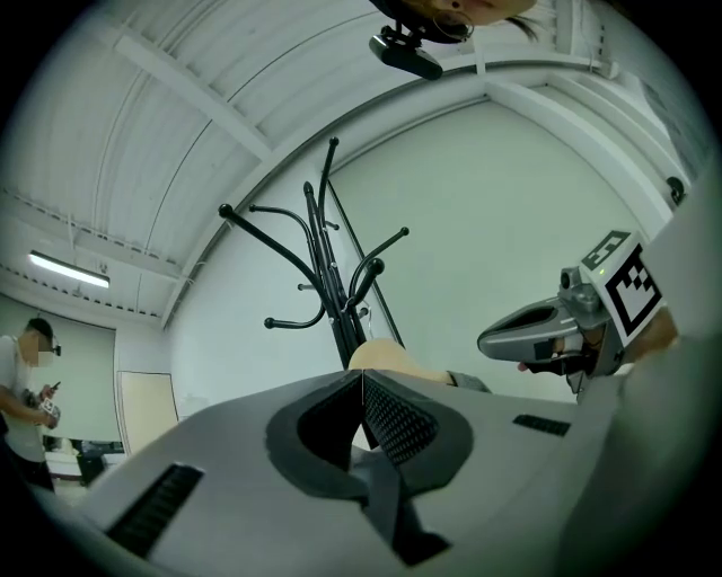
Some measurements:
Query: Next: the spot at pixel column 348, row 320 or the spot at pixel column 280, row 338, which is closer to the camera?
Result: Should be the spot at pixel column 348, row 320.
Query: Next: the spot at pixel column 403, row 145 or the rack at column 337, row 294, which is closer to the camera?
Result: Should be the rack at column 337, row 294.
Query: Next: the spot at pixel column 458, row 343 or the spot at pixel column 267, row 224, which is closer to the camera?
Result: Should be the spot at pixel column 458, row 343.
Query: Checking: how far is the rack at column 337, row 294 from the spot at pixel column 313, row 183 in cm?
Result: My estimate is 96.0 cm.
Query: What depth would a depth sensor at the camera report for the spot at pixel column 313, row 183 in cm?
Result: 93.7 cm from the camera.
